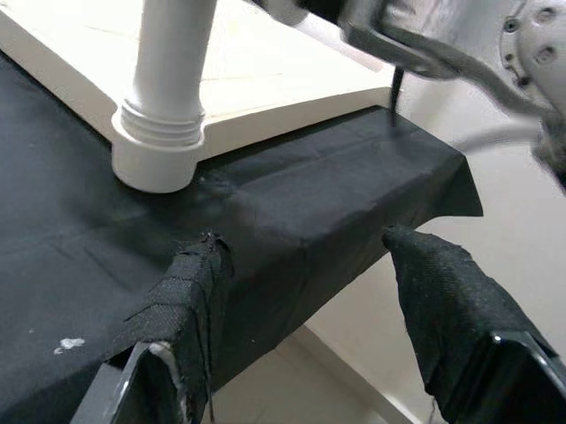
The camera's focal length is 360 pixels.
is the point at (123,148) further away than 42 centimeters from cam
No.
the point at (545,103) further than 21 centimeters from cam
No.
Estimate the camera's range to the point at (131,321). Report lengths in cm.
6.5 centimeters.
How far do you reckon the point at (545,103) is from the point at (258,289), in cm?
16.8 centimeters.
How far away does the point at (125,168) sit from the point where this was shot, in cm?
21.7 centimeters.
